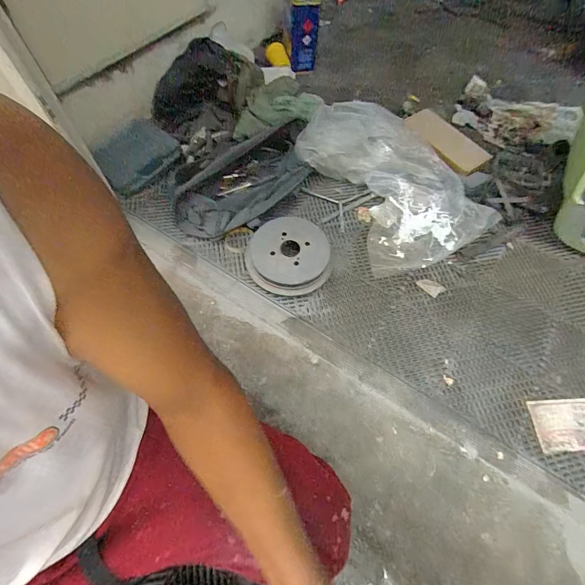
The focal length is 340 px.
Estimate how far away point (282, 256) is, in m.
0.92
